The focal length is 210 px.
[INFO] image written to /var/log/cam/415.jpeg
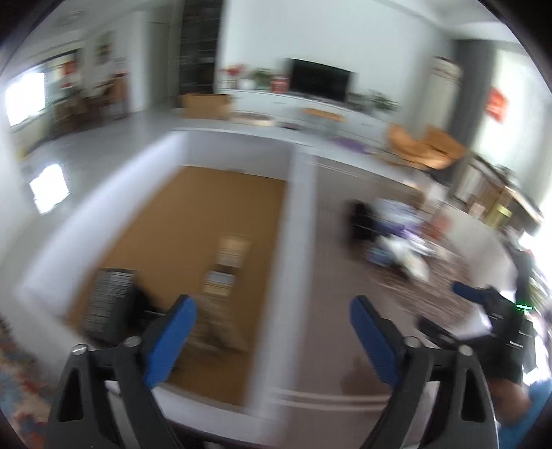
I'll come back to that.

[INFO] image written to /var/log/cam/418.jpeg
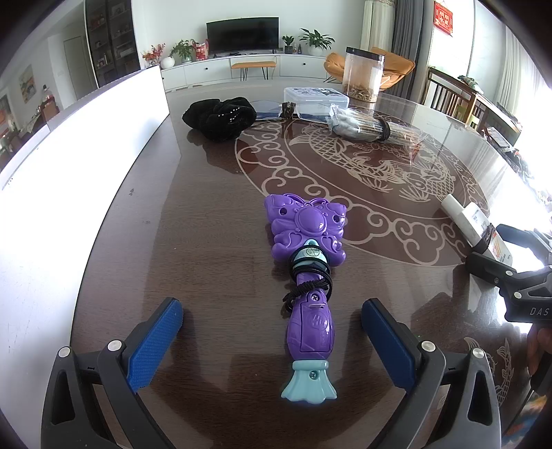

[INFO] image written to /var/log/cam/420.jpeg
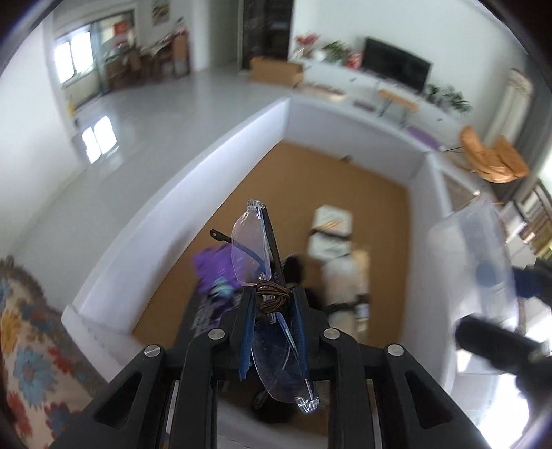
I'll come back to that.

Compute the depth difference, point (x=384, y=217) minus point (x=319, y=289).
Point (x=384, y=217) sits 0.08 m further back.
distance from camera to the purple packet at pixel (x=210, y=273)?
Looks like 0.19 m.
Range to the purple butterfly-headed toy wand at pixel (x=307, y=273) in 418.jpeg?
Maybe 0.11 m.
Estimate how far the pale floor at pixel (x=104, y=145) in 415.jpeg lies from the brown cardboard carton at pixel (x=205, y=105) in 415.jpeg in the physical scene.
Estimated: 1.48 m.
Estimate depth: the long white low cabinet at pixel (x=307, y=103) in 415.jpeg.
It's 2.35 m away.
